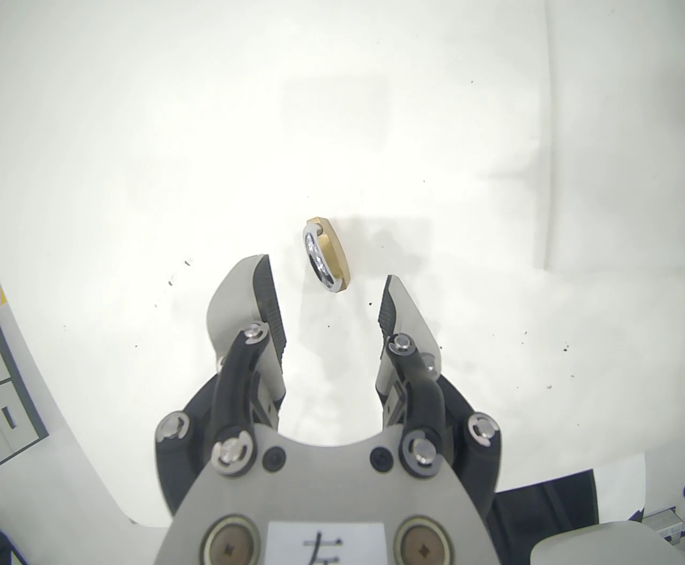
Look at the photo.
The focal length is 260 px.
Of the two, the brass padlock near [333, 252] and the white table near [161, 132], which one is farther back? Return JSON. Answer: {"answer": "white table"}
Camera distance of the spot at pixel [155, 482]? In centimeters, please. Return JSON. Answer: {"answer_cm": 26}
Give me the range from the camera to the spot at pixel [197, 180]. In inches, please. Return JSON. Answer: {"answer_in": 7}
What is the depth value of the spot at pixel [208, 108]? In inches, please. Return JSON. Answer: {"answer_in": 7}
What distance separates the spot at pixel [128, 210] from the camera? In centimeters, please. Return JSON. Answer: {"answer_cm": 19}
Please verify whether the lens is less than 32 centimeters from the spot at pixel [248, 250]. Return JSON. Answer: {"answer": true}
